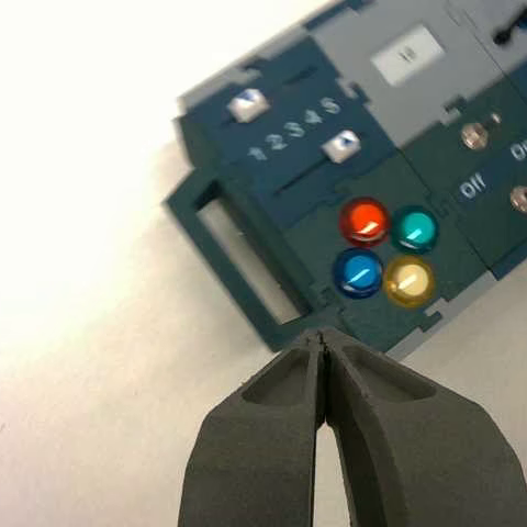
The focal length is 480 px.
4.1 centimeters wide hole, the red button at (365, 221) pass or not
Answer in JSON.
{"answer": true}
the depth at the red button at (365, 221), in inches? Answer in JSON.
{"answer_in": 11.9}
